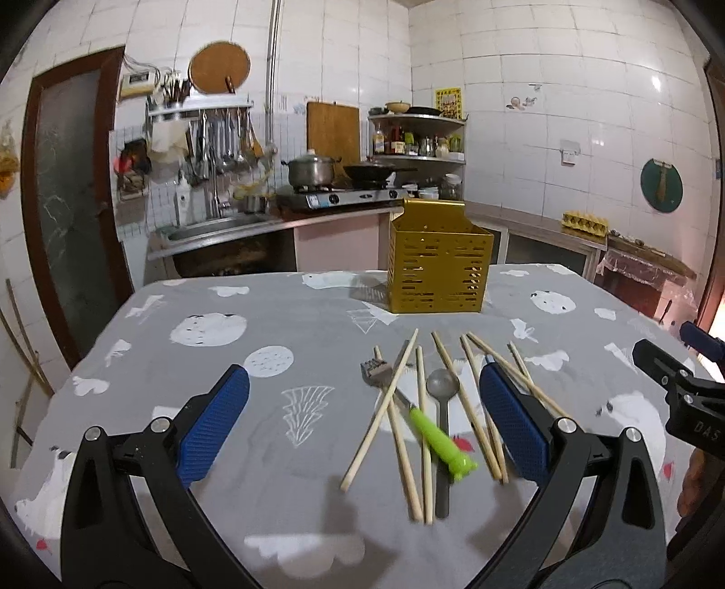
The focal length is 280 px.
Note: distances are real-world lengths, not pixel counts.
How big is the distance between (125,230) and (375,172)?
1.439m

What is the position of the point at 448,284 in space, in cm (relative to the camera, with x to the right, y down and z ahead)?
(12.9, -0.6, 41.0)

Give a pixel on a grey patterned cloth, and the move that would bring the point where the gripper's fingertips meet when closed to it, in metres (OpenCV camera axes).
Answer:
[272, 317], offset (-0.132, 0.008, 0.267)

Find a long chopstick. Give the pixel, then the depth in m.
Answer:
(381, 410), 0.238 m

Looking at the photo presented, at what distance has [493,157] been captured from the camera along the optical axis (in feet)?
5.672

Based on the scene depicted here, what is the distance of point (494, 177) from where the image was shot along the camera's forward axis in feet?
5.833

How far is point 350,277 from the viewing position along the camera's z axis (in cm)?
52.9

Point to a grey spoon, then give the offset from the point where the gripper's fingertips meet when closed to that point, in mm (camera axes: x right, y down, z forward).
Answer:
(443,390), offset (83, 69, 136)

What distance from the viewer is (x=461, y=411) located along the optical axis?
0.793 ft

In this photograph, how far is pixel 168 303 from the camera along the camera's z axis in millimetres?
413

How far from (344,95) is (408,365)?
1.969m

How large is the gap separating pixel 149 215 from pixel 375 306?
4.531 feet

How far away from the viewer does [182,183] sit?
1.141m

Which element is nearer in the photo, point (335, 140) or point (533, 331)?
point (533, 331)

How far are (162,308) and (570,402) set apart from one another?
60.6 centimetres

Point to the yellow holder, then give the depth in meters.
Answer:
[437, 267], 0.398 meters

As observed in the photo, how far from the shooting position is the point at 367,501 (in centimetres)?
16.1

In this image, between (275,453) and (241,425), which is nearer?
(275,453)

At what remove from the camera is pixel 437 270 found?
15.74 inches

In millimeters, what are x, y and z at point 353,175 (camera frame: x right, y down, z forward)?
(-52, -673, 1573)

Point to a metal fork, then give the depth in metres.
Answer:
[376, 369], 0.302 metres

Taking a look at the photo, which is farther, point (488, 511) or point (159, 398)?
point (159, 398)
